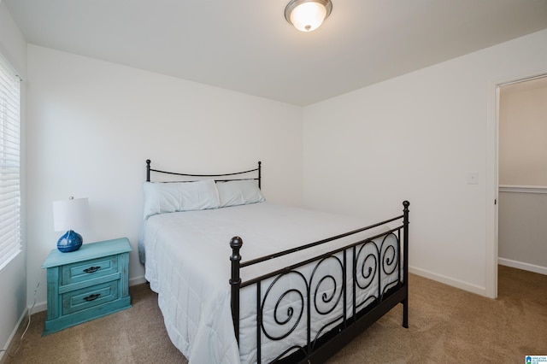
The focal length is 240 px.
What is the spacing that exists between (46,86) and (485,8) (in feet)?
12.0

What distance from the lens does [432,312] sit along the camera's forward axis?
6.72 ft

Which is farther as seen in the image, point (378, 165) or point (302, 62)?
point (378, 165)

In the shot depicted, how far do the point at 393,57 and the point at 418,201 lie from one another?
1.63m

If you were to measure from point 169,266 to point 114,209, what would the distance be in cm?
144

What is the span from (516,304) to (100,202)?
4098mm

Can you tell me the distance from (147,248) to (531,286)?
391cm

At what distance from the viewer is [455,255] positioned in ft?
8.33

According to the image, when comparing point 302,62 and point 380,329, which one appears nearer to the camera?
point 380,329

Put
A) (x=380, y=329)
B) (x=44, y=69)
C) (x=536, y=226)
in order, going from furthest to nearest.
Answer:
1. (x=536, y=226)
2. (x=44, y=69)
3. (x=380, y=329)

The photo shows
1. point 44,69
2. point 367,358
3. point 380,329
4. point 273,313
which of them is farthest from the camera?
point 44,69

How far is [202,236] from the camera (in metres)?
1.63

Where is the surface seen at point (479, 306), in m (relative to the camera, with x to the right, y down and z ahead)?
(1.87, 1.13, 2.14)

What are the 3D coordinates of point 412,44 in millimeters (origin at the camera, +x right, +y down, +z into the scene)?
(1284, -1268, 2180)

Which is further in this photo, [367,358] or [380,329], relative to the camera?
[380,329]

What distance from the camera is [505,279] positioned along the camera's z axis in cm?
264

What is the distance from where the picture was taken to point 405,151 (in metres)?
2.90

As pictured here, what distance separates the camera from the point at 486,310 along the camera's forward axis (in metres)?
2.06

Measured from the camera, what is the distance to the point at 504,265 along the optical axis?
3070mm

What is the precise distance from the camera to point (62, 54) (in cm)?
226

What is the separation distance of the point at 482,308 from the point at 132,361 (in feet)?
9.28

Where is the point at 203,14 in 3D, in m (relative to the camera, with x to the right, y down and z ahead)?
(-0.52, -1.25, 1.76)

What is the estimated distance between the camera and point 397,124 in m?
2.96
